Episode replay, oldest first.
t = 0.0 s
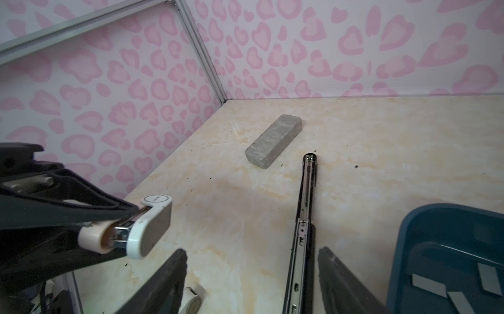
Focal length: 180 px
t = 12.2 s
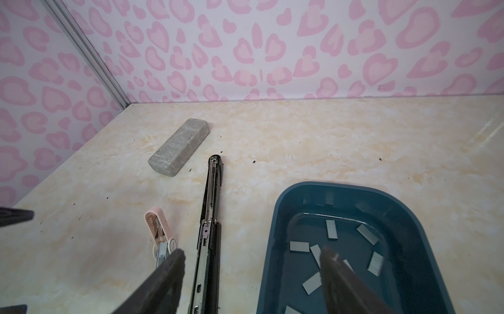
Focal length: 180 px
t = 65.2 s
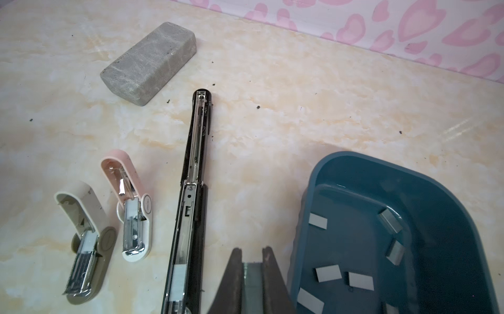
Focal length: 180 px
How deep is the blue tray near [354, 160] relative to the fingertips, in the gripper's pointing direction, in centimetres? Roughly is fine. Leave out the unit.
11
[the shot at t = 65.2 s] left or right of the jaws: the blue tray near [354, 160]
right
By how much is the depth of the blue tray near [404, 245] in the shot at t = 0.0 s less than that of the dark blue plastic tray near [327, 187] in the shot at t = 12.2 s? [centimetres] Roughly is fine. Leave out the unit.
7
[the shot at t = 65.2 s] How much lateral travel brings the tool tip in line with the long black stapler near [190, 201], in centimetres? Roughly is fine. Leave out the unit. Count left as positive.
6
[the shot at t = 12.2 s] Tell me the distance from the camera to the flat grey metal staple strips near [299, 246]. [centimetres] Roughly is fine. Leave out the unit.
25
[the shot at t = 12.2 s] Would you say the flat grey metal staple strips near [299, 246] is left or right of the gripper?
right
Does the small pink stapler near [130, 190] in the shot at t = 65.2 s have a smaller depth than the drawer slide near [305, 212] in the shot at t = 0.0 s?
yes
